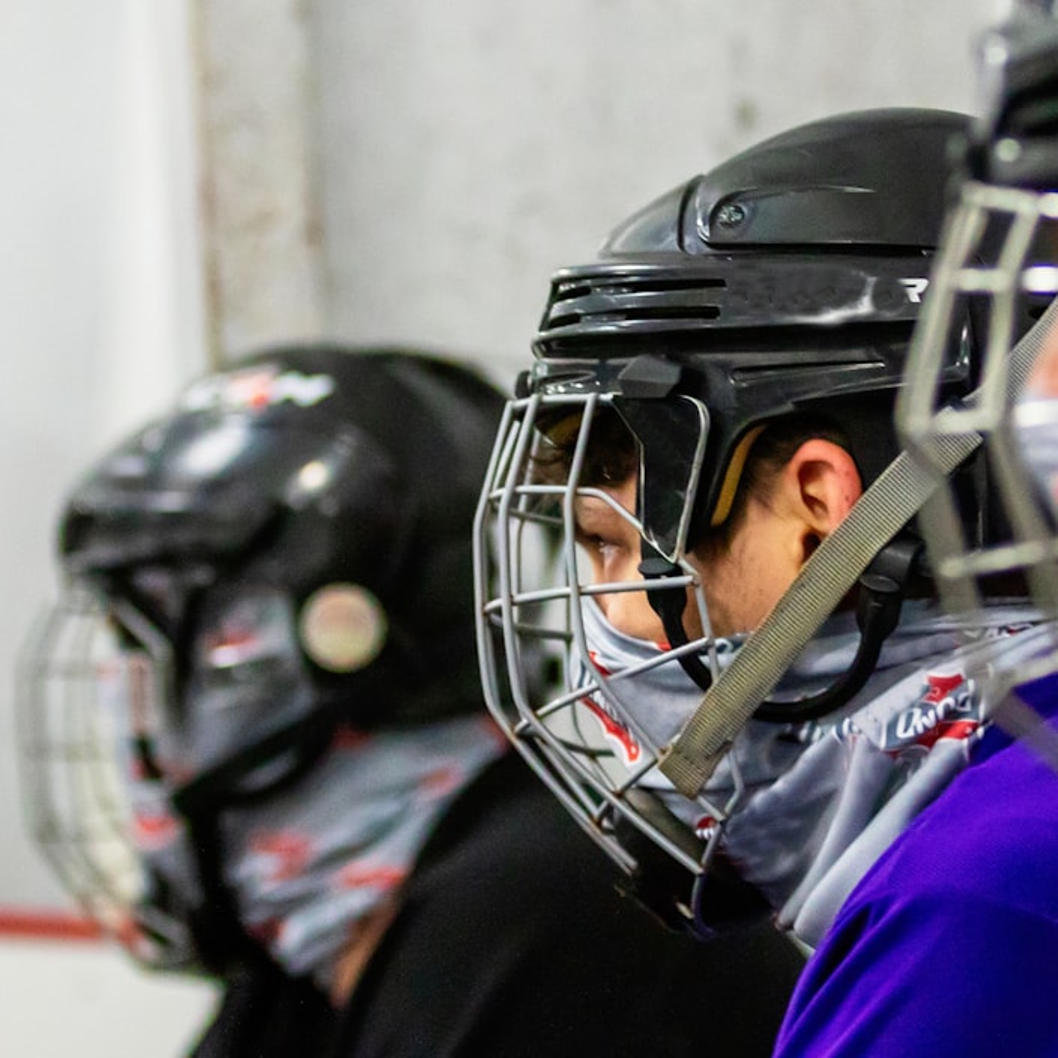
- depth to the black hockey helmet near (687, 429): 112.9 centimeters
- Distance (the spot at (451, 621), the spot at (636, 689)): 45.4 centimeters
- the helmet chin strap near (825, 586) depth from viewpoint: 110.3 centimeters
